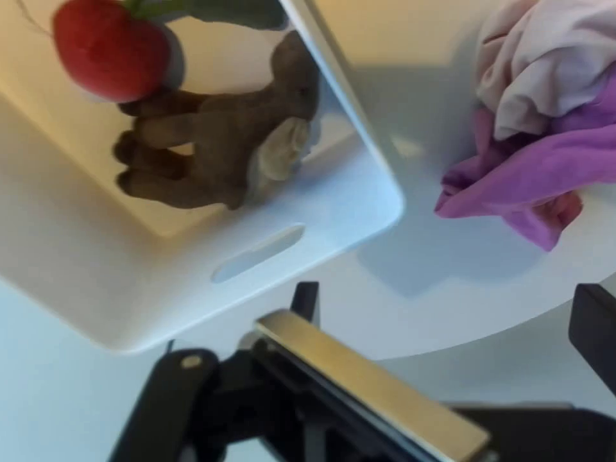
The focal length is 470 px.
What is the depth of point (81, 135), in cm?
44.3
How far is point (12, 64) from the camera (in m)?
0.40
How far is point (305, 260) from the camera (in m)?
0.37
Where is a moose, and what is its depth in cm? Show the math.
Location: (221, 138)
Opposite edges: (204, 94), (248, 198)
Apparent size = √((248 − 204)² + (198 − 94)²) = 113 px
Real size ≈ 10.1 cm
Depth = focal length × real size ÷ apparent size = 470 × 10.1 ÷ 113 = 42.0 cm
